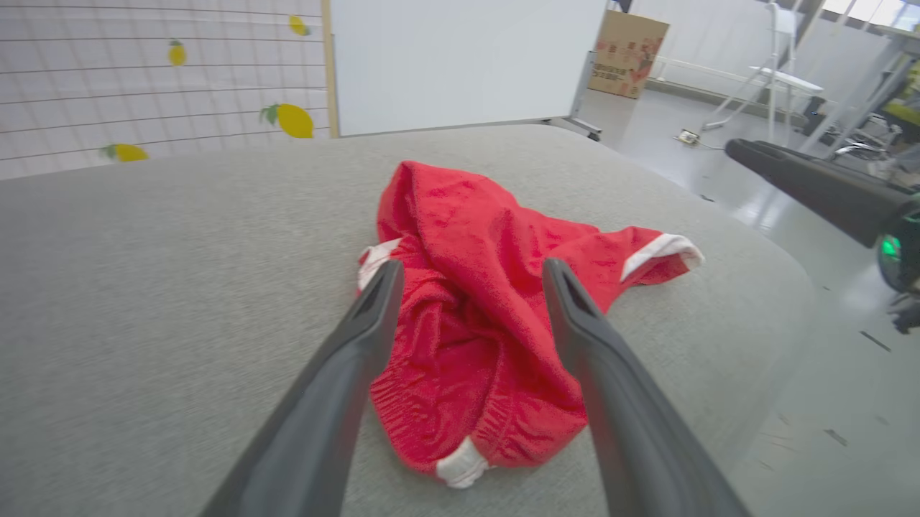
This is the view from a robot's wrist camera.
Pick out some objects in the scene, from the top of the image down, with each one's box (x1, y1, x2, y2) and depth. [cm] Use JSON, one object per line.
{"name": "whiteboard", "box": [330, 0, 607, 136], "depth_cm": 107.4}
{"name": "white chair", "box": [701, 0, 823, 145], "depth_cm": 191.6}
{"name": "brown cardboard box", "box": [589, 10, 669, 98], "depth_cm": 241.9}
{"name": "red cloth", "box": [371, 162, 702, 475], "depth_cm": 18.7}

